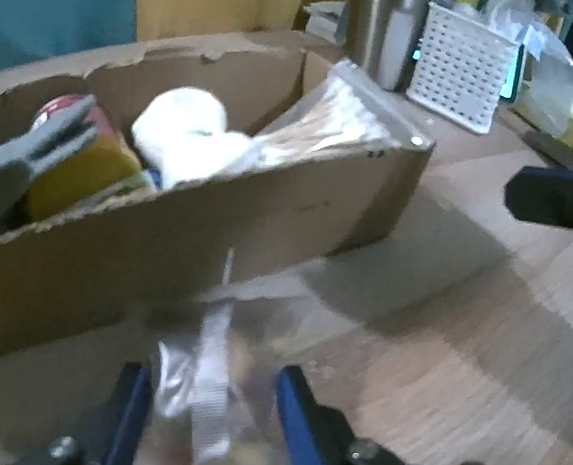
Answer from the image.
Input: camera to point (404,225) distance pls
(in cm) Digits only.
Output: 23.8
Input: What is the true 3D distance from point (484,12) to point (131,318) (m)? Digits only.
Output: 0.415
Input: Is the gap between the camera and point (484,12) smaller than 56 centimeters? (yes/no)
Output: yes
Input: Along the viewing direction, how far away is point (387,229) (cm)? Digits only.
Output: 22.0
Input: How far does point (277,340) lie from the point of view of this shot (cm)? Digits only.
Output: 16.1
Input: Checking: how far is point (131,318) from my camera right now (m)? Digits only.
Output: 0.154
